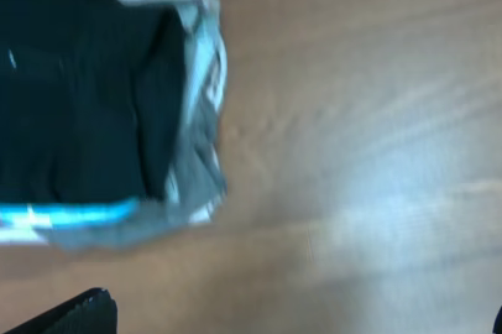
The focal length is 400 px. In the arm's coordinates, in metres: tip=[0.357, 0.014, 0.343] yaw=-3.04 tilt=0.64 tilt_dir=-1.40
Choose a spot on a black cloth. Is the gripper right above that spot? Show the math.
Black cloth: pixel (68, 64)
Spot straight below the gripper: (324, 257)
Error right in the image: about -0.229 m
Error up in the image: about 0.172 m
Image right, in the arm's axes = (cos(yaw), sin(yaw)) = (cos(-3.04), sin(-3.04)) = (-0.995, -0.101)
Image up, in the arm's axes = (-sin(yaw), cos(yaw)) = (0.101, -0.995)
Move = error right * image right + error up * image up = -0.229 * (-0.995, -0.101) + 0.172 * (0.101, -0.995) = (0.245, -0.148) m
Goal = tip + move = (0.357, 0.014) + (0.245, -0.148) = (0.602, -0.134) m
Distance to move = sqrt(0.245^2 + (-0.148)^2) = 0.286 m
Lined up (within 0.02 m)? 0.286 >= 0.02, so no
